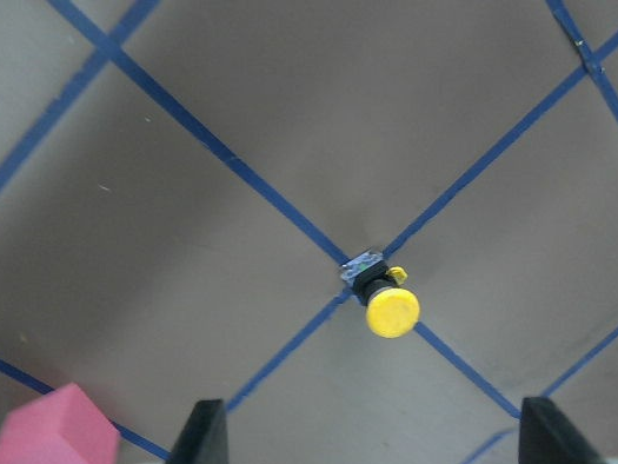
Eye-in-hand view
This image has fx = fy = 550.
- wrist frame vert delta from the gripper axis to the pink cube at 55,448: Down 12.4 centimeters
